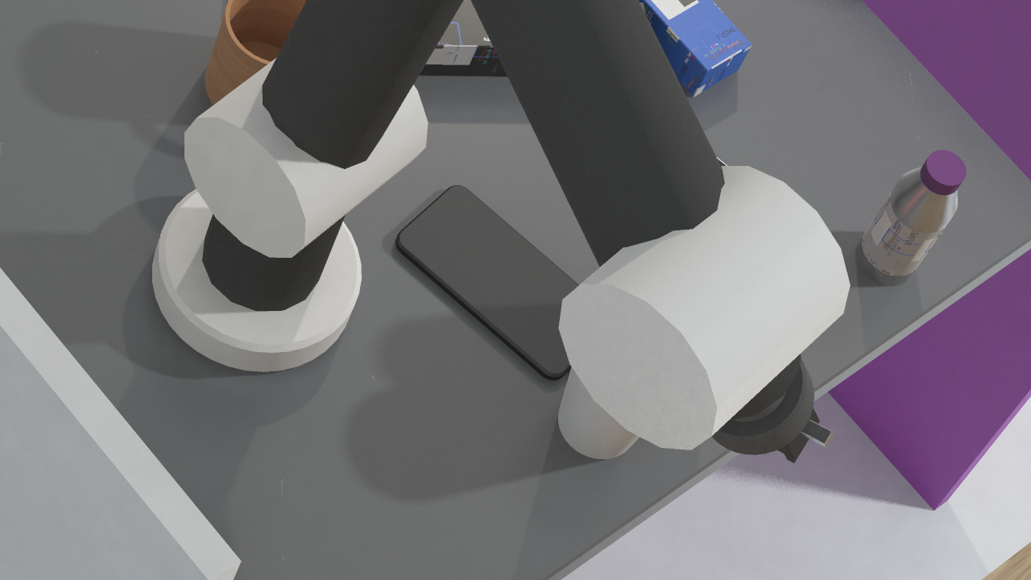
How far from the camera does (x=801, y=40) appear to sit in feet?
8.454

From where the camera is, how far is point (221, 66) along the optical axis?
2.375 m

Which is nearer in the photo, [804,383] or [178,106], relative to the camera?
[804,383]

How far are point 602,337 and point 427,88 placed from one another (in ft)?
2.297

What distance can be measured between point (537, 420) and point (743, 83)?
35.2cm

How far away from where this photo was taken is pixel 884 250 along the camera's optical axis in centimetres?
244.9

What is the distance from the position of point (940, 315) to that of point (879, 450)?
0.746 ft

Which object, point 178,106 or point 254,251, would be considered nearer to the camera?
point 254,251

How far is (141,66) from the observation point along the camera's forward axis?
2411 mm

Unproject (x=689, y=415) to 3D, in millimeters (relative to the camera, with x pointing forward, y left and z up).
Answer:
(1783, -92, -66)

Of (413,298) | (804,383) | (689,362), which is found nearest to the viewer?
(689,362)

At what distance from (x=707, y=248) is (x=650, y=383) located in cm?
7.9

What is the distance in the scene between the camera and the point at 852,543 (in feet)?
10.719

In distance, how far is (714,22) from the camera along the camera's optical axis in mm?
2518

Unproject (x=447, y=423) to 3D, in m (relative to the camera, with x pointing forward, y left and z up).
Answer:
(2.326, 0.047, -0.092)

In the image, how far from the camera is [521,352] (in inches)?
93.00

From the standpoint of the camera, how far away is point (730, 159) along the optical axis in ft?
8.210
